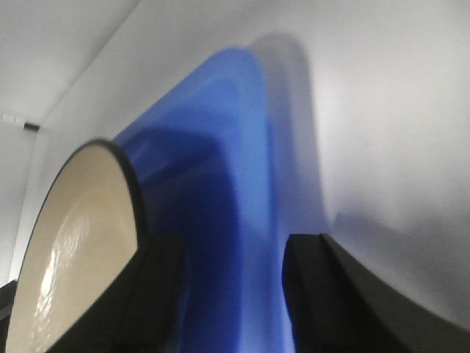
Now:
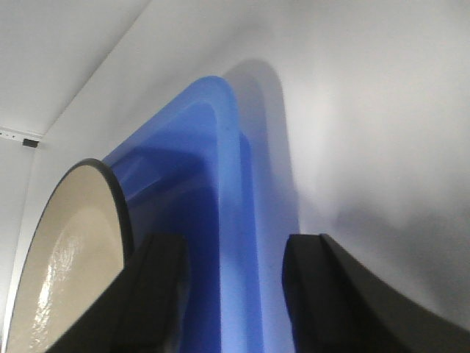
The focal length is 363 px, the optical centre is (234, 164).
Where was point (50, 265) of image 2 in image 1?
[53, 252]
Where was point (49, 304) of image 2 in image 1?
[52, 291]
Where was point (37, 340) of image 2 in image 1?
[39, 329]
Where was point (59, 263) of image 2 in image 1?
[63, 250]
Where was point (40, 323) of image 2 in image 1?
[42, 312]
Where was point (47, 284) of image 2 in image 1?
[50, 271]
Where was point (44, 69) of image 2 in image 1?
[46, 50]
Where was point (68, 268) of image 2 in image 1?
[73, 255]
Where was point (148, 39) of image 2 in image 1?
[158, 17]
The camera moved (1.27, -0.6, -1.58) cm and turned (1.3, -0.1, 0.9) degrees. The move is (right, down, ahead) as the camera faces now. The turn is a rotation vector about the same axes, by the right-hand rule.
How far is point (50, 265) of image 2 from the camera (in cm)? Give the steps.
In image 1: (53, 252)
Lens distortion: small
Without the rotation = (53, 252) rotated by (-1.3, 0.1, -0.9) degrees = (54, 264)
Shift in x = 54 - 50 = 4 px, too small to triangulate
Estimated depth ≈ 30.0 cm
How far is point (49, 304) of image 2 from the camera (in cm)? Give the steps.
In image 1: (52, 291)
Lens distortion: small
Without the rotation = (52, 291) rotated by (-1.3, 0.1, -0.9) degrees = (53, 303)
Shift in x = 53 - 49 = 4 px, too small to triangulate
Estimated depth ≈ 29.5 cm
